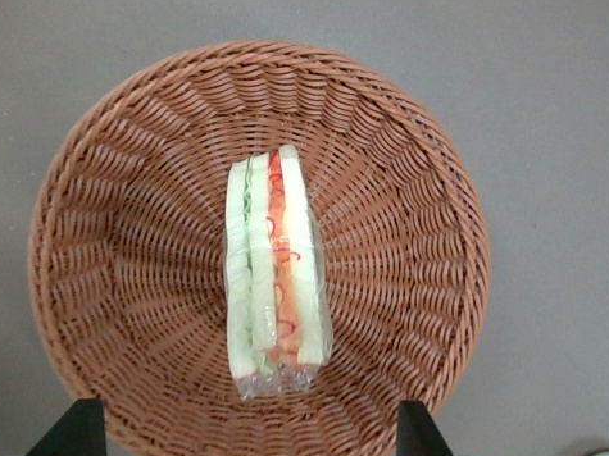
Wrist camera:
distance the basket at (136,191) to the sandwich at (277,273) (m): 0.143
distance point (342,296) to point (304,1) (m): 0.205
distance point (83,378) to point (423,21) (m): 0.336
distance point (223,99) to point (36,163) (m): 0.147
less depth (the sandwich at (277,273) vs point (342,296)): sandwich at (277,273)
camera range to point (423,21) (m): 0.351
